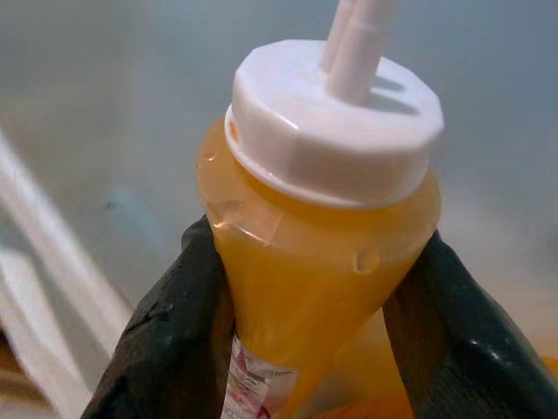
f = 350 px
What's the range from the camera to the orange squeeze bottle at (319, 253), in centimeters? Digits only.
5.9

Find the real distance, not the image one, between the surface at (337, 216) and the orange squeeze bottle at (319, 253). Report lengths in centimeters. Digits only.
0.7

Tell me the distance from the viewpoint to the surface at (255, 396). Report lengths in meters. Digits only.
0.096

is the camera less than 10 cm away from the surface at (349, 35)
yes

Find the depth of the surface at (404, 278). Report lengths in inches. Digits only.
2.7

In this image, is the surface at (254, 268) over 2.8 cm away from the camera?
yes

